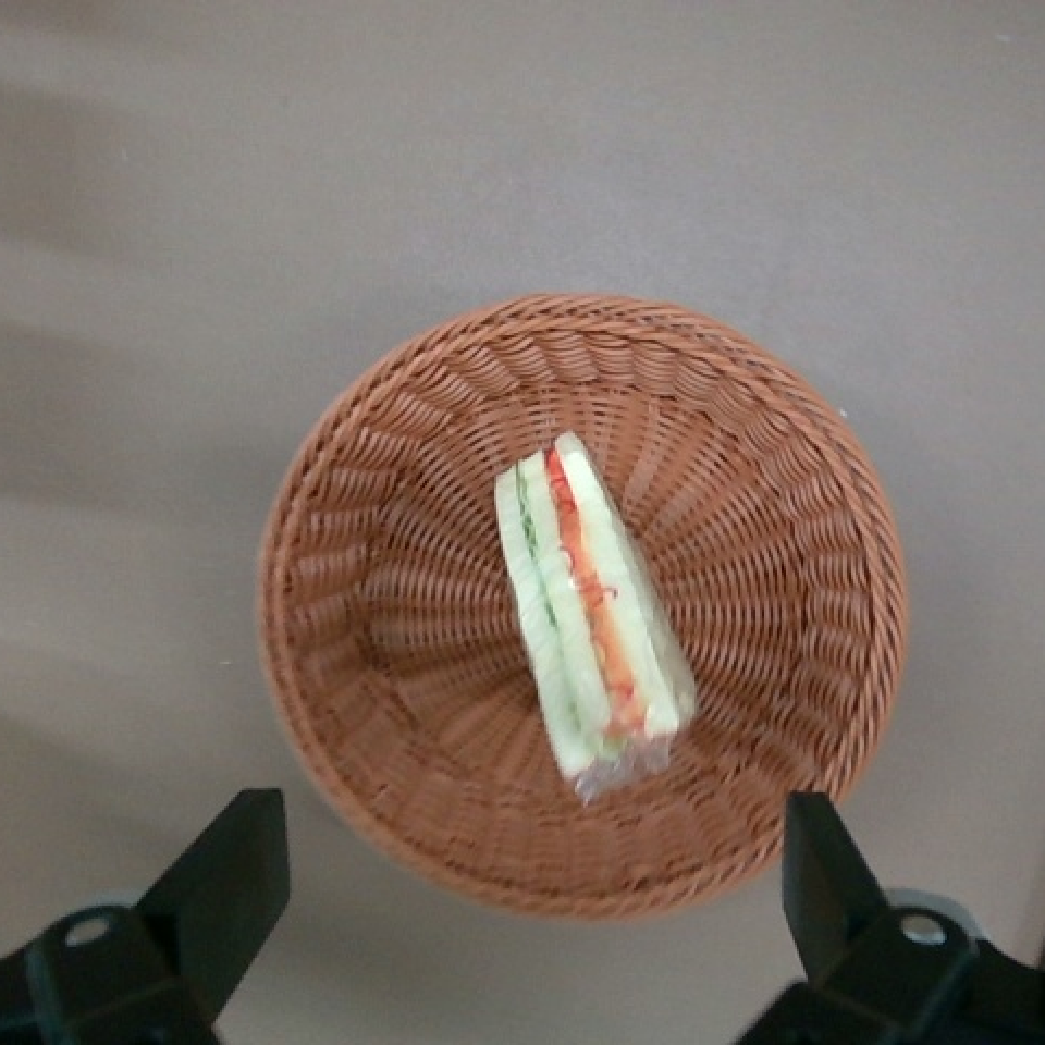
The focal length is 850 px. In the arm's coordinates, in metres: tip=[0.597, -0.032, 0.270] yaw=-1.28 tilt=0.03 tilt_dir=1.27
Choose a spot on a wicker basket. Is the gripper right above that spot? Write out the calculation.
Wicker basket: at (451, 619)
Spot straight below the gripper: (583, 599)
Gap right in the picture ~ -0.071 m
Gap up in the picture ~ -0.028 m
Picture right, in the arm's axes = (cos(yaw), sin(yaw)) = (cos(-1.28), sin(-1.28)) = (0.287, -0.958)
Picture up, in the arm's axes = (-sin(yaw), cos(yaw)) = (0.958, 0.287)
Move = gap right * picture right + gap up * picture up = -0.071 * (0.287, -0.958) + (-0.028) * (0.958, 0.287) = (-0.047, 0.060) m
Target = tip + move = (0.597, -0.032) + (-0.047, 0.060) = (0.550, 0.028) m
Distance to move = sqrt((-0.047)**2 + 0.060**2) = 0.076 m
Lined up (within 0.02 m)? 0.076 >= 0.02, so no
